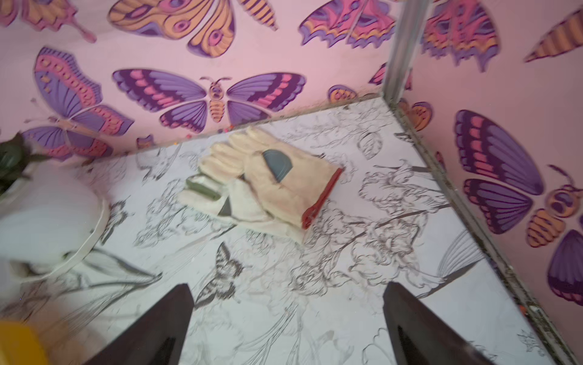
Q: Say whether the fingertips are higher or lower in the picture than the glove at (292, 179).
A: Lower
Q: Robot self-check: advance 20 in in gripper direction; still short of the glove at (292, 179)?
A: No
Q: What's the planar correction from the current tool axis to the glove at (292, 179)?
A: Right 0.3 in, down 2.9 in
